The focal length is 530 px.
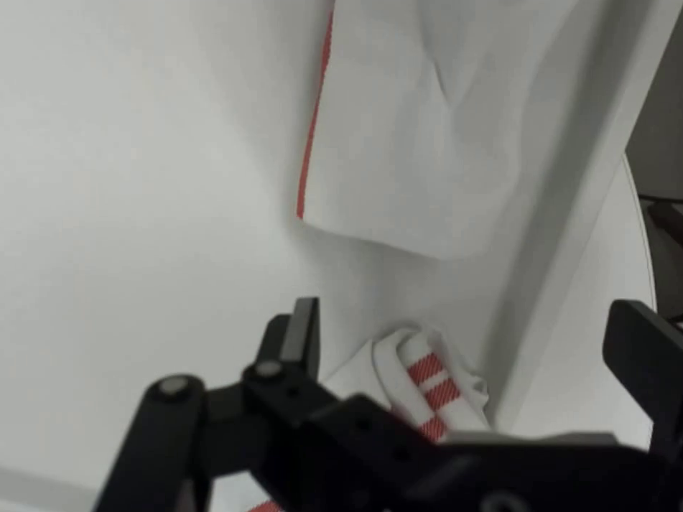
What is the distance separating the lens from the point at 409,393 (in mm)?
296

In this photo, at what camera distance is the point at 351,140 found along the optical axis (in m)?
0.267

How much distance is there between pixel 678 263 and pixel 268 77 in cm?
101.1

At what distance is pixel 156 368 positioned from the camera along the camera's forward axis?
33.7cm

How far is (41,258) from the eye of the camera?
12.49 inches

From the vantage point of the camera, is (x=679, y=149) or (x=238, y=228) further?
(x=679, y=149)

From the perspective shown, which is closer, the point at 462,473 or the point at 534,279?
the point at 462,473

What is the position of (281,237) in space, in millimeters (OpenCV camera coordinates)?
(-33, -10, 293)

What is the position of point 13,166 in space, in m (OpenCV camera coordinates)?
(-0.181, -0.049, 0.298)

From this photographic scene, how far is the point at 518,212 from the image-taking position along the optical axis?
274 mm

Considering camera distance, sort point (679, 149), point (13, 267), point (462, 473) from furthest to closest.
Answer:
point (679, 149) → point (13, 267) → point (462, 473)

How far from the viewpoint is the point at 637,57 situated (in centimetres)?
23.9

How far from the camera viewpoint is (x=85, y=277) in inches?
12.53

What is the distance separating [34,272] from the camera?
1.055 feet

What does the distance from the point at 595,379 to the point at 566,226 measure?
0.105m

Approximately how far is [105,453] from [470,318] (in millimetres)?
268

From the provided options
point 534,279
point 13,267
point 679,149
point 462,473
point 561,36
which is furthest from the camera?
point 679,149

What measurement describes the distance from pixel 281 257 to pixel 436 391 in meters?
0.116

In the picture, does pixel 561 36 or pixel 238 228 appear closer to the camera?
pixel 561 36

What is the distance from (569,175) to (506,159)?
0.034 metres

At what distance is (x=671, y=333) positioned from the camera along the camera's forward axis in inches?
5.18

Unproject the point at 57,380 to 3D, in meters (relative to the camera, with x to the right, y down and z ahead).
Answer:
(-0.185, 0.082, 0.351)

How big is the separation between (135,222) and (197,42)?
0.105m
